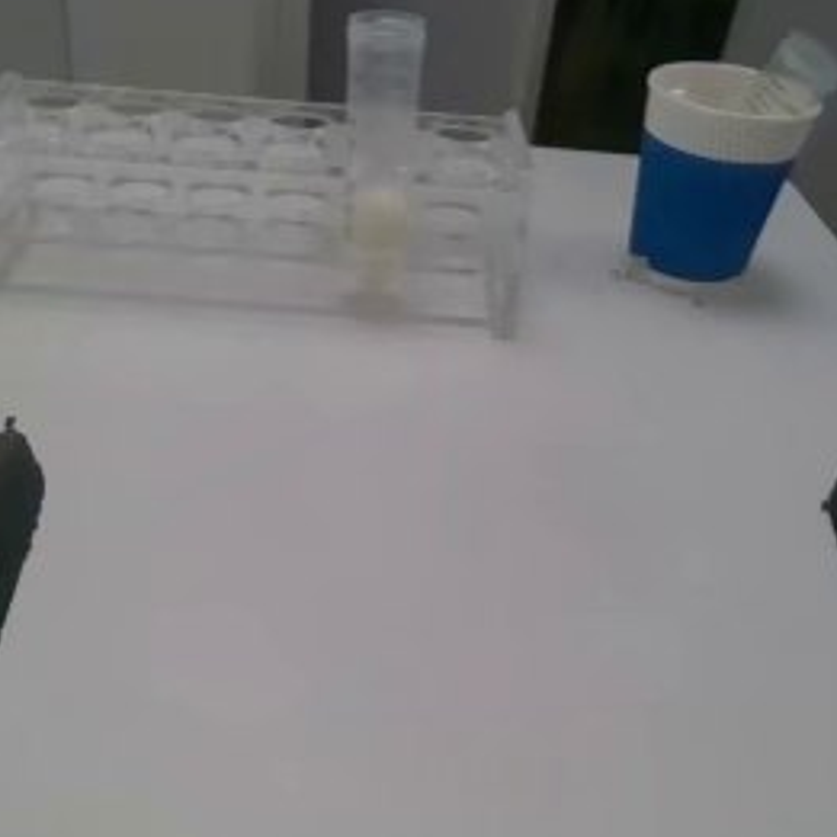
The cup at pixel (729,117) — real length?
99 mm
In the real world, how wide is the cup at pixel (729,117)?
63 mm
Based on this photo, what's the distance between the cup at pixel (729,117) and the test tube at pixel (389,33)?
155 mm
